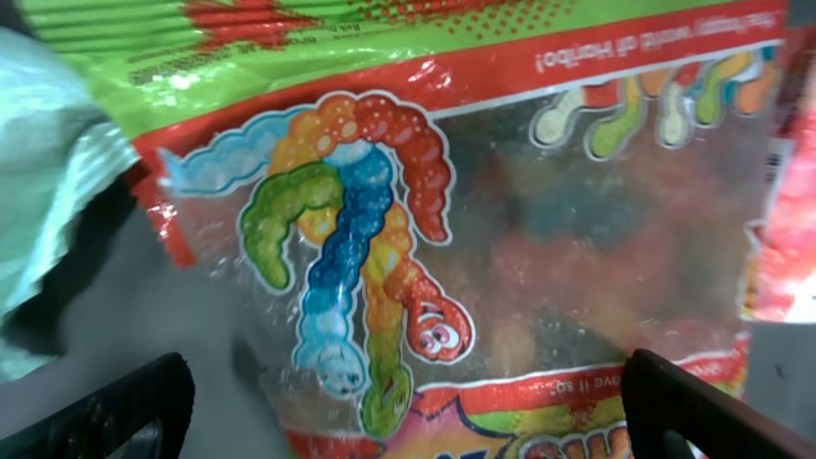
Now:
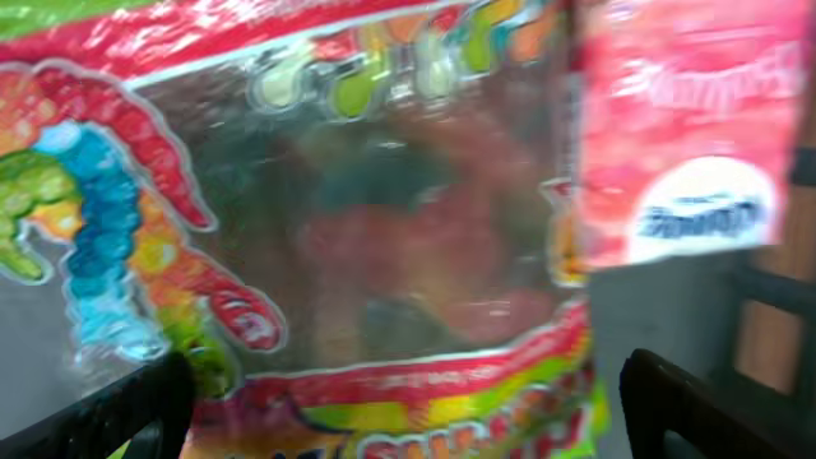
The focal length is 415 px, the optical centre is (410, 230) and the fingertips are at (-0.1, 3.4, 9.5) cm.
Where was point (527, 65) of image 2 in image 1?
[744, 119]
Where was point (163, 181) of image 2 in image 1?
[418, 199]
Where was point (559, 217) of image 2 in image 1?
[752, 255]
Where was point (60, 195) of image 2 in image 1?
[326, 202]
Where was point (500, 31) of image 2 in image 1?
[727, 86]
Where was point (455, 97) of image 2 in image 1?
[683, 146]
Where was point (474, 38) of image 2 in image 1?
[706, 93]
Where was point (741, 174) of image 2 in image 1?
out of view
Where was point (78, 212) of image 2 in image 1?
[334, 218]
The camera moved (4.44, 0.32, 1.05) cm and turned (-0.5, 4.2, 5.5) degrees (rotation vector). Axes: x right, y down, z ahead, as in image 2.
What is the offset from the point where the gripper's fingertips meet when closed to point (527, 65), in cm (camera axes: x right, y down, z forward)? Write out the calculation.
Match in image 1: (744, 119)
Lens distortion: small
With the camera's turn undone = (744, 119) rotated by (0.5, -4.2, -5.5) degrees = (686, 92)
Parallax in x = 686 - 527 = 159 px
Pixels from centre = 686 - 410 = 276 px
Depth = (focal length × move right - pixels from centre × move ahead) / parallax = (415 × 4.44 - 276 × 1.05) / 159 = (1842.6 - 289.8) / 159 = 1552.8 / 159 = 9.8 cm
Right of the camera = (x - centre x) × depth / focal length = (527 - 410) × 9.8 / 415 = 2.8 cm
Down from the camera = (y - centre y) × depth / focal length = (65 - 230) × 9.8 / 415 = -3.9 cm
From the fingertips = (right, down, depth) - fingertips = (2.8, -3.9, 9.8) - (-0.1, 3.4, 9.5) = (2.9, -7.3, 0.3) cm
Between the fingers? no
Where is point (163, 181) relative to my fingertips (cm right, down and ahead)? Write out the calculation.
Match in image 1: (418, 199)
Lens distortion: small
With the camera's turn undone = (418, 199) rotated by (0.5, -4.2, -5.5) degrees = (384, 196)
Parallax in x = 384 - 163 = 221 px
Pixels from centre = 384 - 410 = -26 px
Depth = (focal length × move right - pixels from centre × move ahead) / parallax = (415 × 4.44 - (-26) × 1.05) / 221 = (1842.6 - (-27.3)) / 221 = 1869.9 / 221 = 8.5 cm
Right of the camera = (x - centre x) × depth / focal length = (163 - 410) × 8.5 / 415 = -5.1 cm
Down from the camera = (y - centre y) × depth / focal length = (181 - 230) × 8.5 / 415 = -1.0 cm
From the fingertips = (right, down, depth) - fingertips = (-5.1, -1.0, 8.5) - (-0.1, 3.4, 9.5) = (-5.0, -4.4, -1.0) cm
Between the fingers? no
